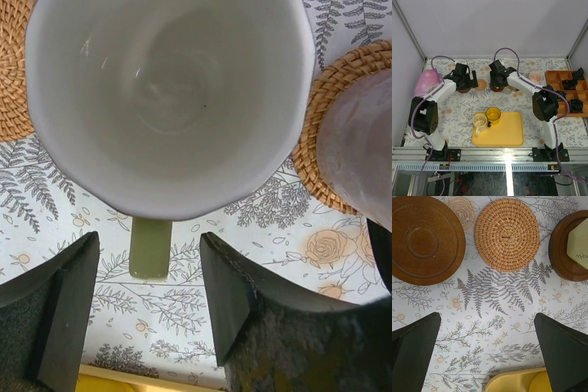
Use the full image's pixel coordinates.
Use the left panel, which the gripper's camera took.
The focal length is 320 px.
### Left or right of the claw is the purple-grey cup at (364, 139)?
Right

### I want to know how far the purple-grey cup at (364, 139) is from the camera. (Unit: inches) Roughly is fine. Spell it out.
Six inches

